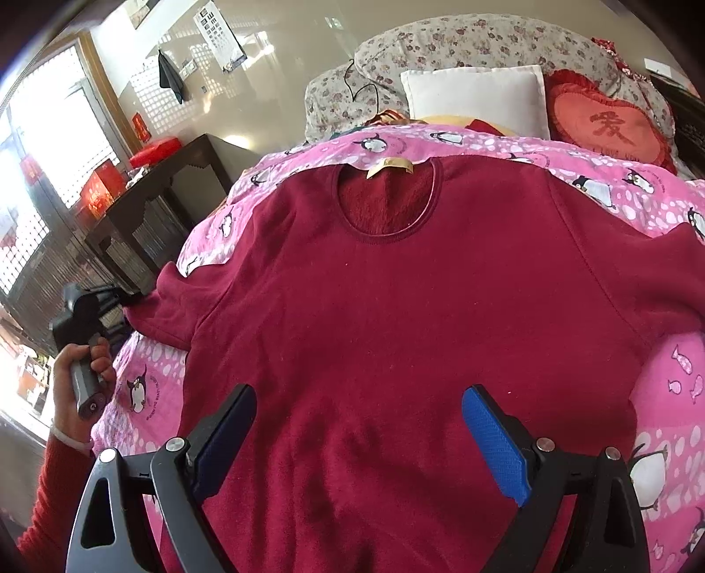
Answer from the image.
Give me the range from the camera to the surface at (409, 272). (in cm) 20.2 cm.
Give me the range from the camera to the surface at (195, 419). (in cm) 19.8 cm.
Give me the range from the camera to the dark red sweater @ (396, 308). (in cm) 19.4 cm.
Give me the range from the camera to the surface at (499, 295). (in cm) 16.2 cm.
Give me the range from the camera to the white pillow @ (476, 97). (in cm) 46.5 cm.
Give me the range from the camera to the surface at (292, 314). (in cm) 22.4 cm.
